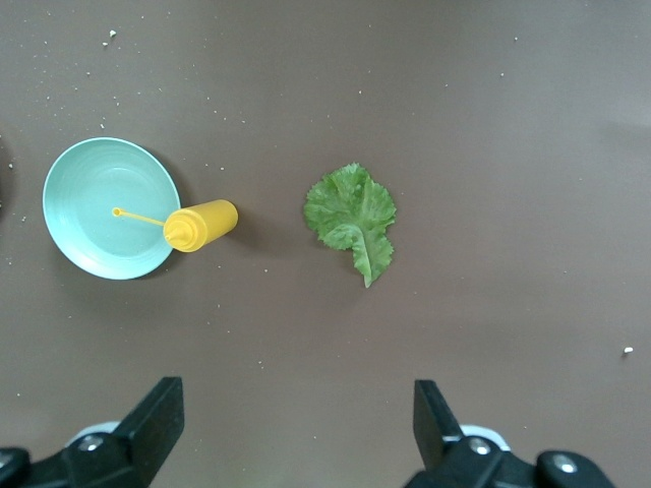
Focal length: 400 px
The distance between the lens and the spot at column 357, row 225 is 54.4cm.
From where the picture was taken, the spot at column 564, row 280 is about 55.6cm away.
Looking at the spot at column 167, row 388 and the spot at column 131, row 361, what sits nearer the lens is the spot at column 167, row 388.
